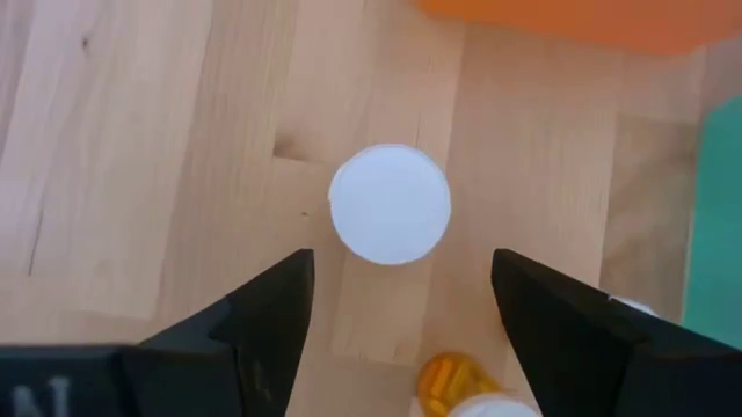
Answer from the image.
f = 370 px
On the image's horizontal axis, does the orange bin at (x=663, y=27) fall left or right of the white cap at (x=390, y=195)?
a) left
b) right
b
If the gripper picked up the white cap at (x=390, y=195), would it bring it closer to the camera or farther from the camera to place it at the orange bin at (x=663, y=27)?
a) farther
b) closer
a
Is the white cap at (x=390, y=195) down or up from the orange bin at (x=663, y=27), going by the image?
a) up
b) down
b
Would a 3.5 inches gap between the fingers be wide enough for the white cap at (x=390, y=195)?
a) Yes
b) No
a
